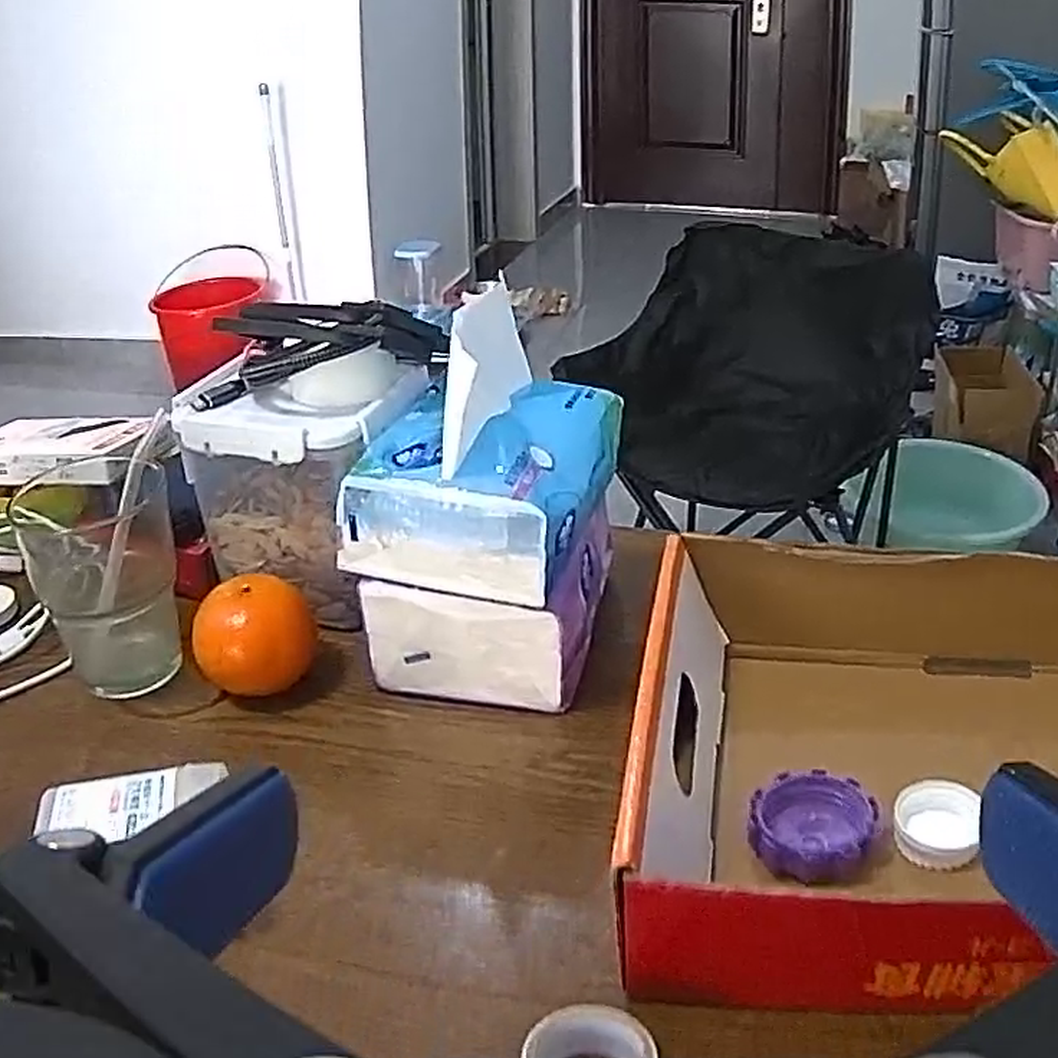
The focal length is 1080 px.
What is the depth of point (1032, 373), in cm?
237.3
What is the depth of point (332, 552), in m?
0.544
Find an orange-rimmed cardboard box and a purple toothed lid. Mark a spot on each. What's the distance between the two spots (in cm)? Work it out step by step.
Orange-rimmed cardboard box: pixel (881, 669), depth ≈ 54.2 cm
Purple toothed lid: pixel (810, 824), depth ≈ 42.1 cm
Offset across the image ≈ 7.2 cm
Depth offset = 54.2 − 42.1 = 12.1 cm
Distance = √(offset across the image² + depth offset²) = √(7.2² + 12.1²) = 14.1 cm
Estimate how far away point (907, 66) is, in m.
4.251
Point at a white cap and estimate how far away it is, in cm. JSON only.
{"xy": [937, 818], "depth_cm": 42.5}
